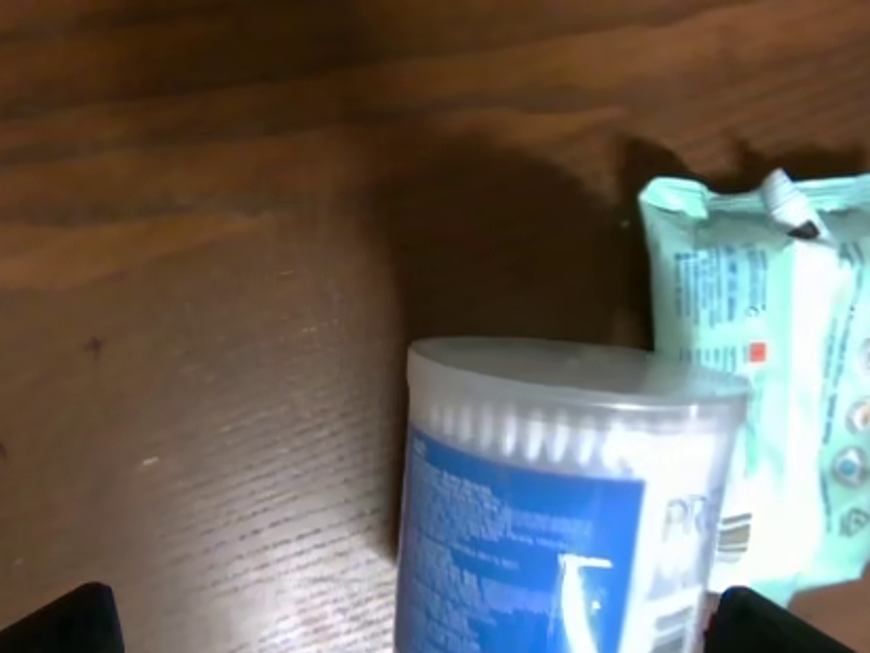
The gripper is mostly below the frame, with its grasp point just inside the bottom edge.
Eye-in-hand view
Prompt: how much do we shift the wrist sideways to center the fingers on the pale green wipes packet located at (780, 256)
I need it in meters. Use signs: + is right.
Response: +0.096

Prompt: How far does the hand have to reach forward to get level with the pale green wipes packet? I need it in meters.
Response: 0.105

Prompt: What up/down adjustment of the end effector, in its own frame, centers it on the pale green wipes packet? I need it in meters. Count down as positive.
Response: -0.023

